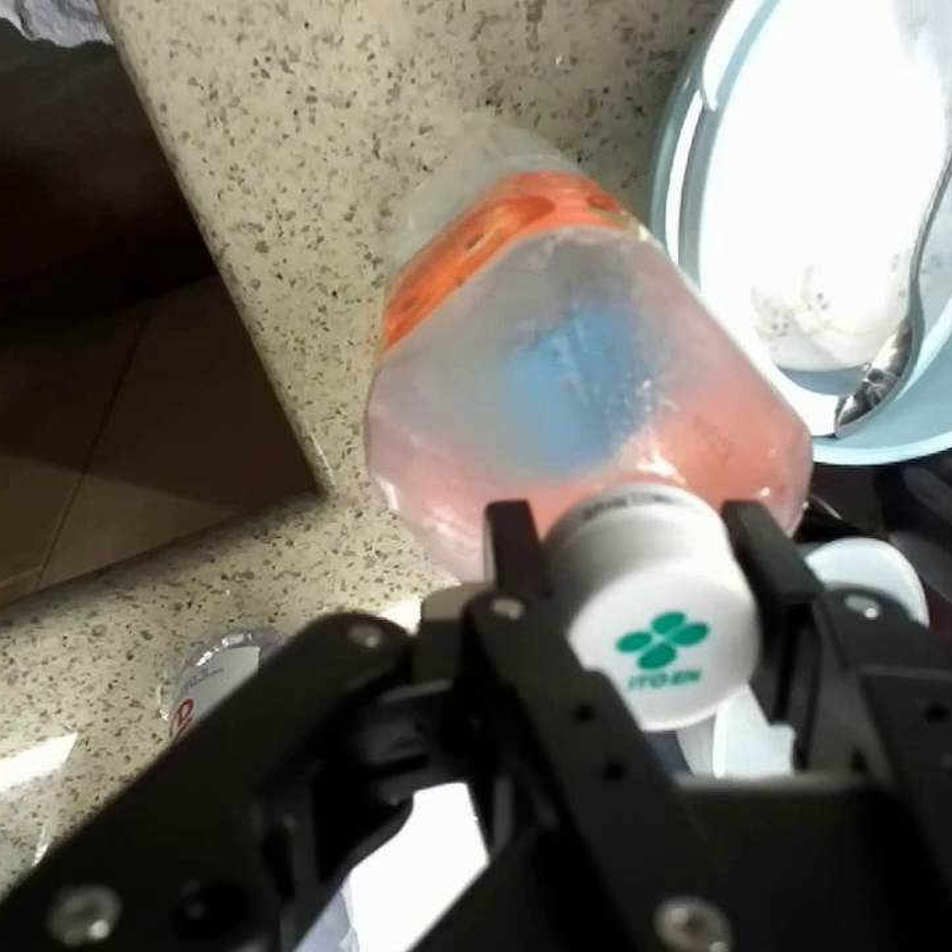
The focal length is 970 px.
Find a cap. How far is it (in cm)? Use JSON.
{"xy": [649, 583], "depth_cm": 13.5}
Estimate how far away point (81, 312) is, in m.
1.228
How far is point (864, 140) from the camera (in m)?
0.401
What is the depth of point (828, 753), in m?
0.124
